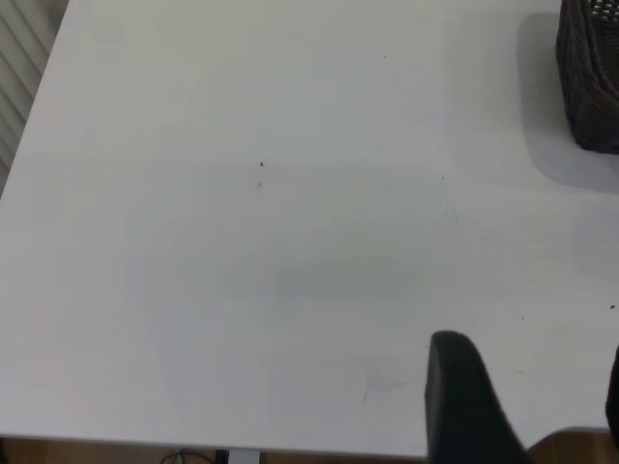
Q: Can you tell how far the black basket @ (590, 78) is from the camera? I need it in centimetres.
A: Looks like 43.8 centimetres.
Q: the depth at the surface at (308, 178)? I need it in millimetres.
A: I'd estimate 504 millimetres.
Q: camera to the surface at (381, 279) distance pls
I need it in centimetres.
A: Maybe 46.3 centimetres.
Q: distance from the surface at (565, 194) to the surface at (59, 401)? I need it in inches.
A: Around 16.7 inches.
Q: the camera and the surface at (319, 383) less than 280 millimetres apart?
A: No.
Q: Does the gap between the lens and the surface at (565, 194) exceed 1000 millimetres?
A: No.
